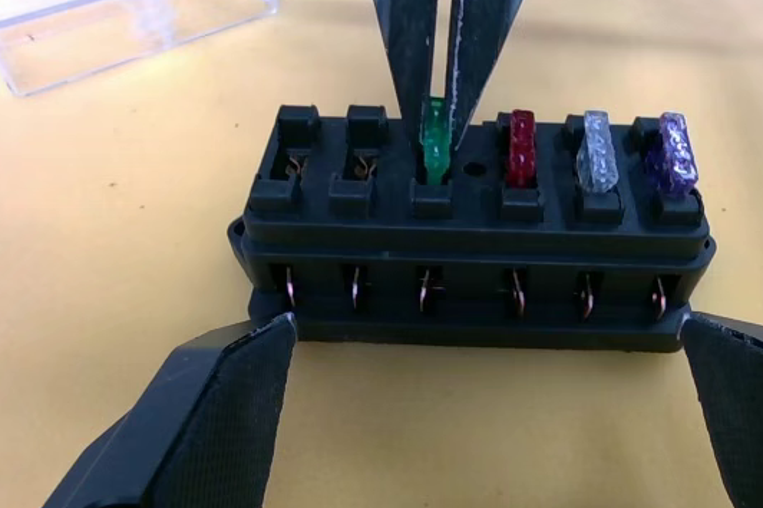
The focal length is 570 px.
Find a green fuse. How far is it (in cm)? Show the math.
Position in the image: (436, 137)
Edges: (435, 98), (435, 184)
Size in the image = 184 − 98 = 86 px
True size ≈ 1.7 cm
Depth = focal length × true size ÷ size in the image = 570 × 1.7 ÷ 86 = 11.3 cm
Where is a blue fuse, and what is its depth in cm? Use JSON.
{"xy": [598, 174], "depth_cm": 10.8}
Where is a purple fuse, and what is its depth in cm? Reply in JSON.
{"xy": [671, 162], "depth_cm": 11.0}
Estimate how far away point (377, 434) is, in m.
0.112
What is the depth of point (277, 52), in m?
0.195
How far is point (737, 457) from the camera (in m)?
0.081
